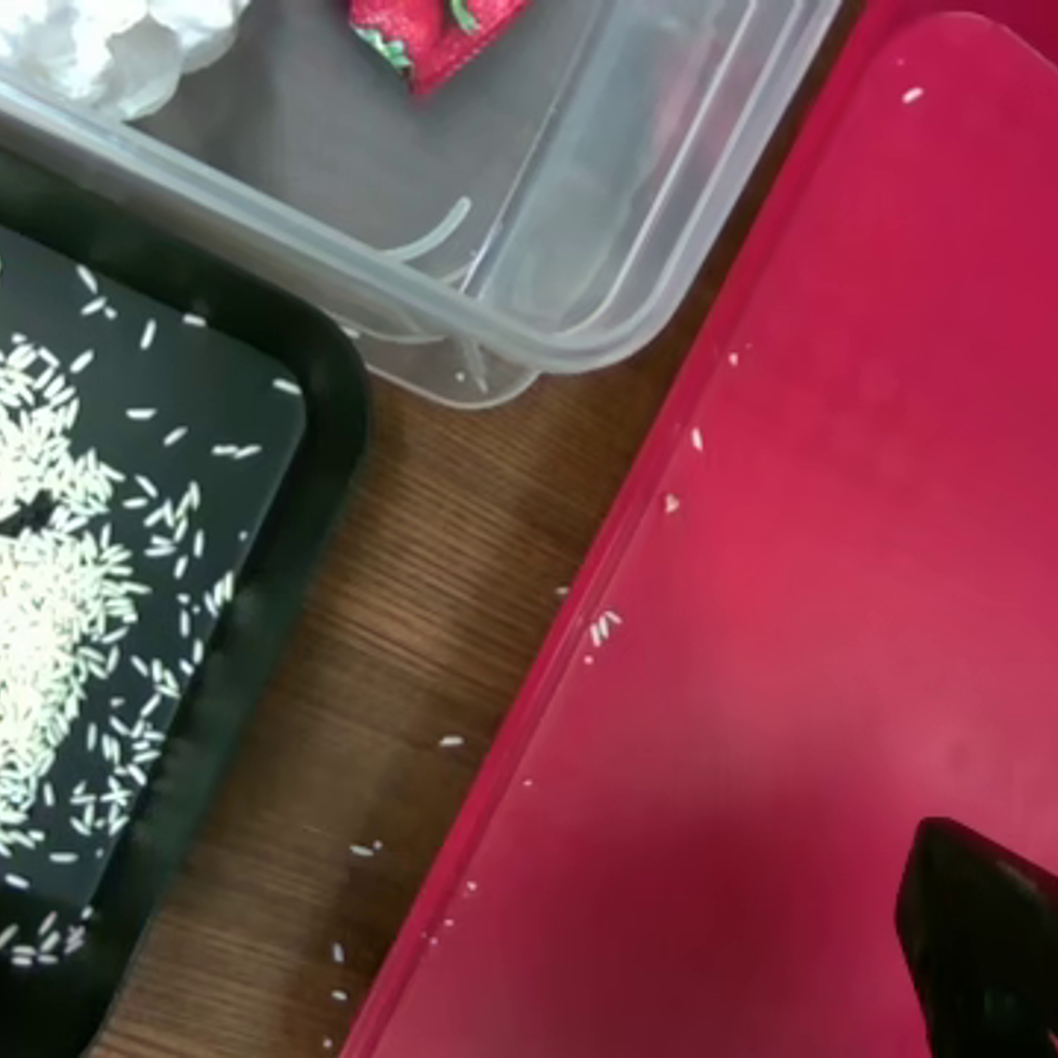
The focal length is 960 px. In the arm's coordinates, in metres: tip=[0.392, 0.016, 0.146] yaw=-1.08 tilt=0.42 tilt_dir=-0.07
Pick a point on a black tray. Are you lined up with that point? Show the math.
Black tray: pixel (254, 592)
Spot straight below the gripper: (308, 612)
Gap right in the image ≈ -0.012 m
Gap up in the image ≈ 0.003 m
Image right, in the arm's axes = (cos(yaw), sin(yaw)) = (cos(-1.08), sin(-1.08)) = (0.471, -0.882)
Image up, in the arm's axes = (-sin(yaw), cos(yaw)) = (0.882, 0.471)
Move = gap right · image right + gap up · image up = -0.012 · (0.471, -0.882) + 0.003 · (0.882, 0.471) = (-0.003, 0.012) m
New position = tip + move = (0.392, 0.016) + (-0.003, 0.012) = (0.389, 0.028) m
Distance to move = √((-0.003)² + 0.012²) = 0.012 m
Lined up (within 0.02 m)? 0.012 < 0.02, so yes
